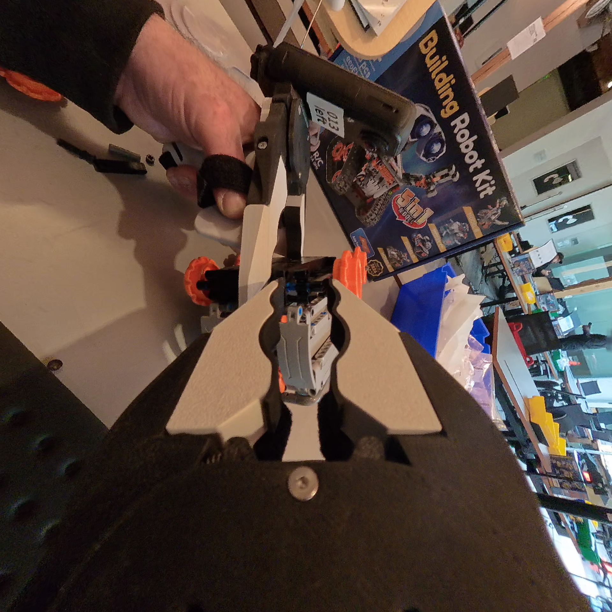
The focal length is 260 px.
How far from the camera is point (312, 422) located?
0.315 m

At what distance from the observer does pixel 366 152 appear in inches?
15.04

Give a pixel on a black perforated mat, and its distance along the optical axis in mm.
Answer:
[33,430], 152 mm

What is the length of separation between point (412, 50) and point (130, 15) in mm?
313

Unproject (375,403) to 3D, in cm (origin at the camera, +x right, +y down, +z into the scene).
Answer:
(1.9, 2.6, 6.9)

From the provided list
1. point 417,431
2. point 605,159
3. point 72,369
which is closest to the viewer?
point 417,431

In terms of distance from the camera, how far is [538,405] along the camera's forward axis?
6.950 ft

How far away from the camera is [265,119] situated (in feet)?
0.532

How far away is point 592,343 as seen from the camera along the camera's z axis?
4275 millimetres

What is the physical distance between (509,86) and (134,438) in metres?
4.497

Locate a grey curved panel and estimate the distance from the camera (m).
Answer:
(294, 354), 0.178 m

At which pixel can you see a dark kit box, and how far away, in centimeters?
(430, 159), 34.6 centimeters

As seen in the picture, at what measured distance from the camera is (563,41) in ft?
14.077

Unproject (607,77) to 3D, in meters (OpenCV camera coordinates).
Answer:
(5.322, -4.033, 4.534)

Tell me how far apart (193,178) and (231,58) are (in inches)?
11.49

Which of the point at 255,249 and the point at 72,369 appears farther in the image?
the point at 72,369

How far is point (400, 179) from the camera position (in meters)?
0.375

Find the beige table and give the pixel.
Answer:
[66,265]

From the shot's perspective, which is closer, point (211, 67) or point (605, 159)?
point (211, 67)

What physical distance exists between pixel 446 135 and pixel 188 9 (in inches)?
14.20

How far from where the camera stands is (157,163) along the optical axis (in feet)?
0.861
